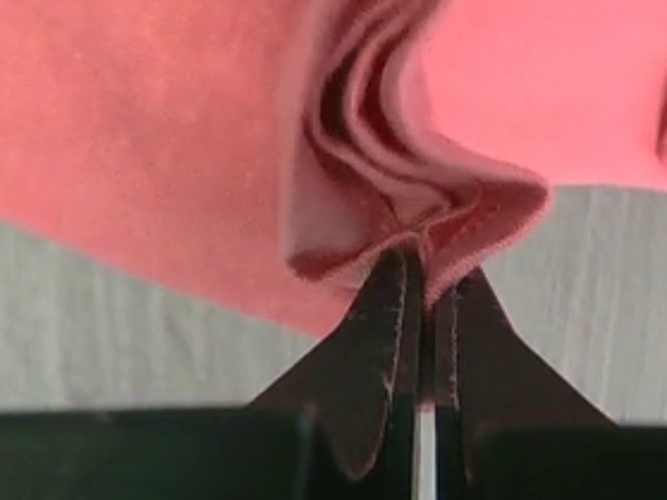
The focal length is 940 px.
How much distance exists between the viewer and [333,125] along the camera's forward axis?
13.4cm

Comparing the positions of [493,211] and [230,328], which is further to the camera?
[230,328]

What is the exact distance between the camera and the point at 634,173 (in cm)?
29.9

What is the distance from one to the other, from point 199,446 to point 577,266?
0.294 metres

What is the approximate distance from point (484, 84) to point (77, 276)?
12.2 cm

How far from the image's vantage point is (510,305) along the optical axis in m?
0.311

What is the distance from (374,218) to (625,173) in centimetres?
17.8

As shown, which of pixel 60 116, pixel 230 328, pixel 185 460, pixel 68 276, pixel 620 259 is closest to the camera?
pixel 185 460

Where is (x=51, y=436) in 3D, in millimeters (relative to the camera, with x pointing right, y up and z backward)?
(-10, -7, -37)

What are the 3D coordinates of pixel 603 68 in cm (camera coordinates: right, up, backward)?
(8.3, 5.6, -27.9)

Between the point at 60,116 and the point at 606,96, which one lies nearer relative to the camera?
the point at 60,116

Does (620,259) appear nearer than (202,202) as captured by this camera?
No

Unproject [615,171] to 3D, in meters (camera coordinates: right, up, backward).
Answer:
(0.092, 0.025, -0.296)

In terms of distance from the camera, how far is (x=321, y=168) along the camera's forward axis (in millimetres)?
138

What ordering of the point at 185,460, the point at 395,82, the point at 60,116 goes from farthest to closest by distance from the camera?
1. the point at 60,116
2. the point at 395,82
3. the point at 185,460

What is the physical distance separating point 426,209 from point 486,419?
0.201 feet

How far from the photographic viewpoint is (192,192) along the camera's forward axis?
18.9 cm

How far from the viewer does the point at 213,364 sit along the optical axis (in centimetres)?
27.7

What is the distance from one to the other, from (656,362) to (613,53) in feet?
0.434

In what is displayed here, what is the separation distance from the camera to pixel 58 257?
24.7cm

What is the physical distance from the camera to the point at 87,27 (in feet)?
0.602

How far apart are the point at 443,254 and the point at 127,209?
0.081m

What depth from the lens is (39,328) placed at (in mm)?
253
